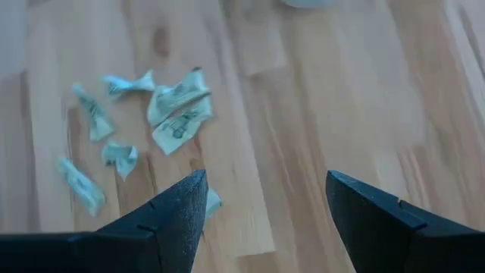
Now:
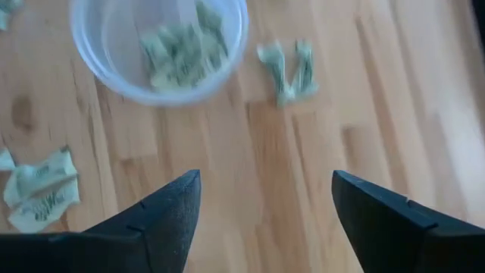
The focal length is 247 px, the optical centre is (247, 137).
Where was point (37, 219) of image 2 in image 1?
[175, 136]
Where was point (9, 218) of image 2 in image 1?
[152, 134]
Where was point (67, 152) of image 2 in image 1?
[199, 71]
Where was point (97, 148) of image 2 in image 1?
[225, 65]
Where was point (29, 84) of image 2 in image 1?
[164, 15]
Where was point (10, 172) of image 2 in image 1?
[152, 92]
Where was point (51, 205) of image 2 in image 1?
[186, 122]
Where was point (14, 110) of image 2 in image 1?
[154, 39]
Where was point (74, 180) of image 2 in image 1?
[205, 97]
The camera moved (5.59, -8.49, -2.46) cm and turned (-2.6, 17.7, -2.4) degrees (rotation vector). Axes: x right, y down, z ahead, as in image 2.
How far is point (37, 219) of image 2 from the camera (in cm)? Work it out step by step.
In image 1: (175, 136)
Lens distortion: small
Without the rotation = (175, 136) rotated by (2.6, -17.7, 2.4) degrees = (81, 118)
Shift in y = 118 - 219 = -101 px
Pixels from centre = 118 - 137 = -19 px
Depth = (focal length * move down - pixels from centre * move ahead) / shift = (247 * (-8.49) - (-19) * (-2.46)) / (-101) = (-2097.03 - 46.74) / (-101) = -2143.77 / (-101) = 21.2 cm
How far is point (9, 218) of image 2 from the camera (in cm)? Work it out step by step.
In image 1: (152, 134)
Lens distortion: small
Without the rotation = (152, 134) rotated by (2.6, -17.7, 2.4) degrees = (49, 114)
Shift in y = 114 - 218 = -104 px
Pixels from centre = 114 - 137 = -23 px
Depth = (focal length * move down - pixels from centre * move ahead) / shift = (247 * (-8.49) - (-23) * (-2.46)) / (-104) = (-2097.03 - 56.58) / (-104) = -2153.61 / (-104) = 20.7 cm
